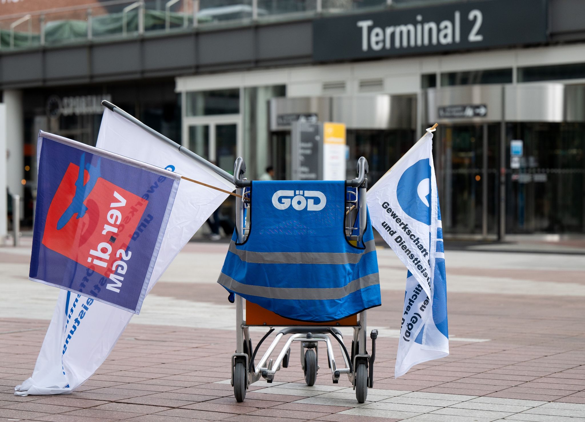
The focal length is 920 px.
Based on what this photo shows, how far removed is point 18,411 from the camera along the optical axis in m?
4.87

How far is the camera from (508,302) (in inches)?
422

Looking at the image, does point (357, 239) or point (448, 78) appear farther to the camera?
point (448, 78)

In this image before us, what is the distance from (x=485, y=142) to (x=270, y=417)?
60.6 ft

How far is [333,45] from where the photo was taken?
969 inches

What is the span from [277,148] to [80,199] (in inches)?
796

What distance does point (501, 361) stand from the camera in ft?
21.8

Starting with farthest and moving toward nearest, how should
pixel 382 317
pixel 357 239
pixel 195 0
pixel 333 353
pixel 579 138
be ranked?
pixel 195 0 → pixel 579 138 → pixel 382 317 → pixel 333 353 → pixel 357 239

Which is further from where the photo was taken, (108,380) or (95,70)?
(95,70)

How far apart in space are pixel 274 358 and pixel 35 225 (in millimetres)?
2408

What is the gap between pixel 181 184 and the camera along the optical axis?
5.37 meters

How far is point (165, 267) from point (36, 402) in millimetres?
1051

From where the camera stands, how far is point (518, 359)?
6719 millimetres

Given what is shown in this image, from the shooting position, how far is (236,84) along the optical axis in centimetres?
2705

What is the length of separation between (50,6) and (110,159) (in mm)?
29667

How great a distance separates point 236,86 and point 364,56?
4.50 metres

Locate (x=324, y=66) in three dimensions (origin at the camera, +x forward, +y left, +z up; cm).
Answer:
(2539, -88, 398)

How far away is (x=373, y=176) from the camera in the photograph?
2402cm

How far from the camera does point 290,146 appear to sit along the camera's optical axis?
24.9 meters

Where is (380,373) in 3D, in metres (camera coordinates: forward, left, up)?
(6.17, -0.59, -1.09)

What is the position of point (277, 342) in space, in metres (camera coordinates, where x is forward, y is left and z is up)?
(5.29, 0.08, -0.76)

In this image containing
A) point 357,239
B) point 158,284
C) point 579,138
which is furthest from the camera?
point 579,138

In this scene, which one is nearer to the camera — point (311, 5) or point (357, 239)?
point (357, 239)
